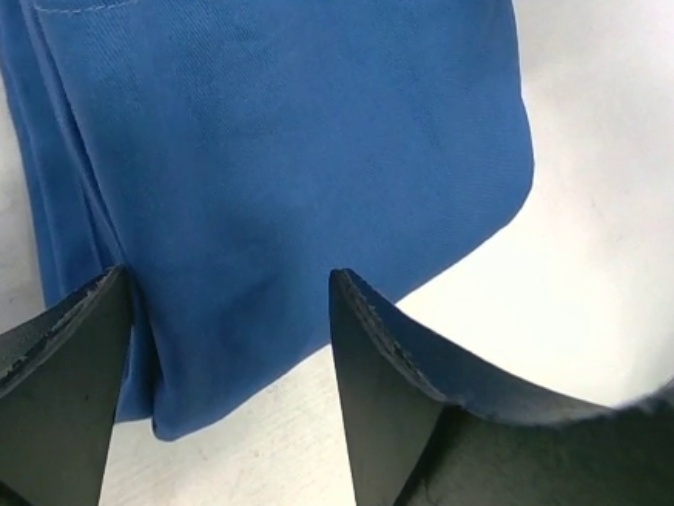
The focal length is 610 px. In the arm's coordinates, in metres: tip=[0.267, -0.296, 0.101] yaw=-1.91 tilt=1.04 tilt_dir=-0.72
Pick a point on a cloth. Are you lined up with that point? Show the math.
Cloth: pixel (258, 31)
Spot straight below the gripper: (183, 271)
Error right in the image ≈ 0.021 m
Error up in the image ≈ 0.071 m
Image right, in the arm's axes = (cos(yaw), sin(yaw)) = (cos(-1.91), sin(-1.91)) = (-0.333, -0.943)
Image up, in the arm's axes = (-sin(yaw), cos(yaw)) = (0.943, -0.333)
Move = error right × image right + error up × image up = 0.021 × (-0.333, -0.943) + 0.071 × (0.943, -0.333) = (0.060, -0.043) m
Goal = tip + move = (0.267, -0.296) + (0.060, -0.043) = (0.327, -0.339) m
Length of the move = √(0.060² + (-0.043)²) = 0.074 m
Lined up (within 0.02 m)? 0.074 ≥ 0.02, so no
